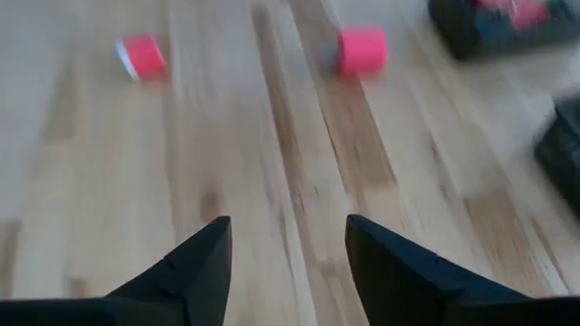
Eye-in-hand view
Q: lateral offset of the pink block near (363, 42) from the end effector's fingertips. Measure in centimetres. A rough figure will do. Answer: right: 8 centimetres
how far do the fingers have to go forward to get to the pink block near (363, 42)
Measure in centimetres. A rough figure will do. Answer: 22 centimetres
